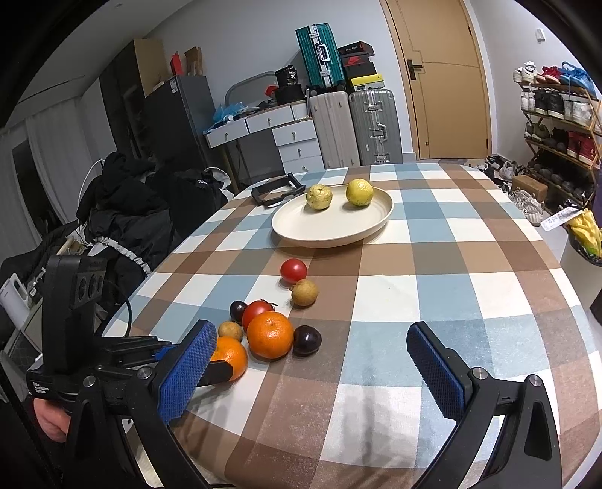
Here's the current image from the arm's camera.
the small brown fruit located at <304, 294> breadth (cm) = 2.5
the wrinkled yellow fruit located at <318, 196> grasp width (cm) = 4.6
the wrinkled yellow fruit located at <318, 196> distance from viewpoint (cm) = 39.7
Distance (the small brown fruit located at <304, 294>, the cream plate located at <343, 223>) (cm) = 17.3
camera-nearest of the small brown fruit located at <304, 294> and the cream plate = small brown fruit
